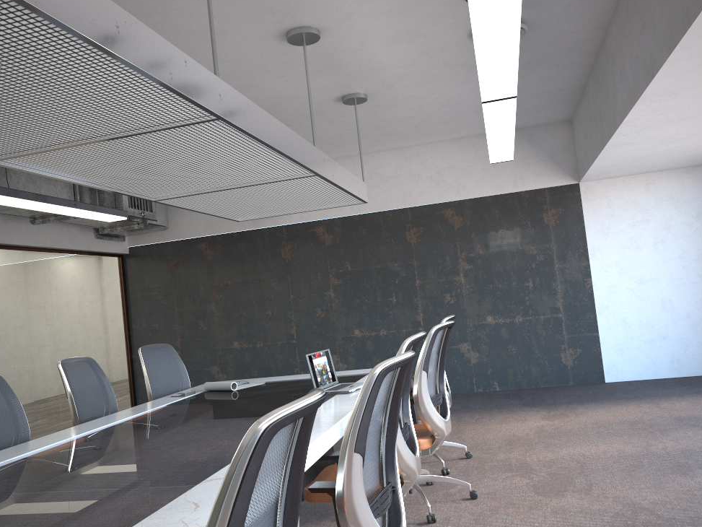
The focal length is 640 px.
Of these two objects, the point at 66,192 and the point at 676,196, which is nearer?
the point at 66,192

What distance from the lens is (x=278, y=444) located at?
1522mm

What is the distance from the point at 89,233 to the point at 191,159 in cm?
560

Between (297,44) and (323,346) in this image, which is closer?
(297,44)

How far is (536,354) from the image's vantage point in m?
8.22

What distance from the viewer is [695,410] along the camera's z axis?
595cm

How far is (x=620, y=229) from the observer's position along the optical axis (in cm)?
803

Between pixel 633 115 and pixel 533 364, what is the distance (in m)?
4.11

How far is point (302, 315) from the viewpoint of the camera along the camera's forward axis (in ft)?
29.4

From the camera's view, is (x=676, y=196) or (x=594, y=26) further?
(x=676, y=196)

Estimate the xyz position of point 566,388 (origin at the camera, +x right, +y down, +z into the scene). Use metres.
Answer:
(2.68, 1.54, 7.93)

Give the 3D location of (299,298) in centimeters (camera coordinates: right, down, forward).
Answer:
(-73, 49, 900)

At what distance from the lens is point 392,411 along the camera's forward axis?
237 cm

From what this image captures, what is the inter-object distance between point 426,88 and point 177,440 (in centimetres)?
431

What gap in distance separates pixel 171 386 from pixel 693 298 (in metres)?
6.19

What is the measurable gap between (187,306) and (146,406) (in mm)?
4792

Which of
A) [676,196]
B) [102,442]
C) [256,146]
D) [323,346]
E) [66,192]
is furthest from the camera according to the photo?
[323,346]

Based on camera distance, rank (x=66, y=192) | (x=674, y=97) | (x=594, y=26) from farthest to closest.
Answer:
(x=66, y=192)
(x=594, y=26)
(x=674, y=97)

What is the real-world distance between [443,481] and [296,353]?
16.4 ft

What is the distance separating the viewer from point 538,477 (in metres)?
4.44

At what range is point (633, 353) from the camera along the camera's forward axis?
313 inches

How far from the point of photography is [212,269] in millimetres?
9331

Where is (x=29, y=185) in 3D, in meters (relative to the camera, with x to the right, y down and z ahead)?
(-3.22, -0.79, 6.43)
